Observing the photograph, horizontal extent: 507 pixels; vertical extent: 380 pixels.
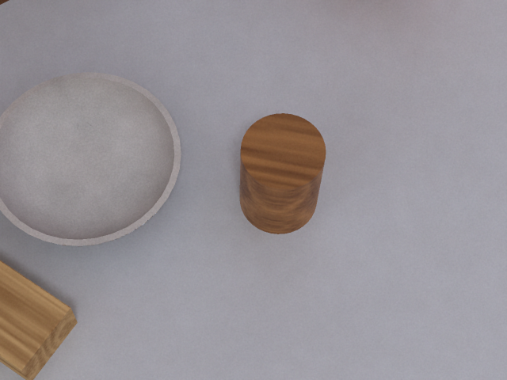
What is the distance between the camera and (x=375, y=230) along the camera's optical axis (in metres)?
0.463

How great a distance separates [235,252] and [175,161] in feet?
0.165

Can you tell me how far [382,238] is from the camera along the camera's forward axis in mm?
461

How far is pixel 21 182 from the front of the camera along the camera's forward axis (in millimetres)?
461

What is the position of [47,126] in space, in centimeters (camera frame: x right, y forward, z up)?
(-9.8, 47.4, 3.0)

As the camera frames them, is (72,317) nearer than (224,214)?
Yes

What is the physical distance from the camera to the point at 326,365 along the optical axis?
17.12 inches

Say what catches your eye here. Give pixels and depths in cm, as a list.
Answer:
- bowl (85, 158): 47.1 cm

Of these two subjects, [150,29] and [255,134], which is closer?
[255,134]

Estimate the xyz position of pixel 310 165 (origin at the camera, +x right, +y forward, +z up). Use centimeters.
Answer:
(2.4, 42.2, 1.1)

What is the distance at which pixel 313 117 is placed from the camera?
0.488 meters

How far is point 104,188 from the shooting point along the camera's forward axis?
1.524 ft

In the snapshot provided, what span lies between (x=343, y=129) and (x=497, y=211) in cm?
8.3

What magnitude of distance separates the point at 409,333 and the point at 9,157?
0.655 feet

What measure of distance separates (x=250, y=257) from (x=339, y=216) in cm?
4.6

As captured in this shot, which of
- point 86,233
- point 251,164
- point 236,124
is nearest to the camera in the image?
point 251,164

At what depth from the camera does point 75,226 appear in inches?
17.90

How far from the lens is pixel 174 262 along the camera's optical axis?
45.4 cm
